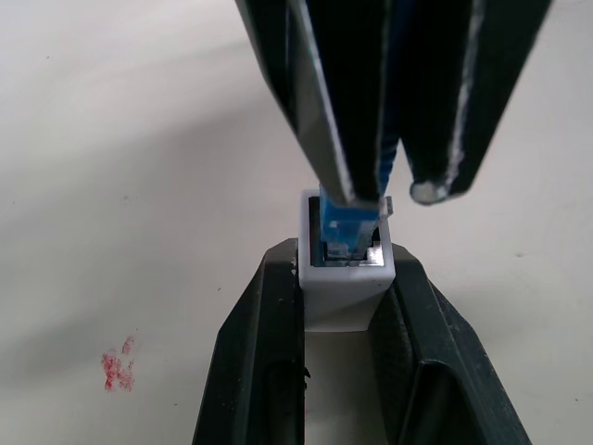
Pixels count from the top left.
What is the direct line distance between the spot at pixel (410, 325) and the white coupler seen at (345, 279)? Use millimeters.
14

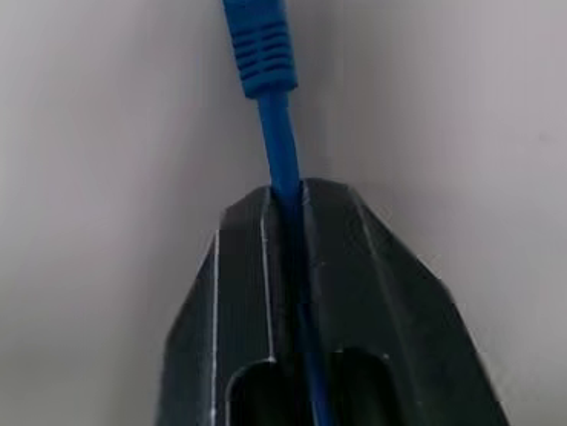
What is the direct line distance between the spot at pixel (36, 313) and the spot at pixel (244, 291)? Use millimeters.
48

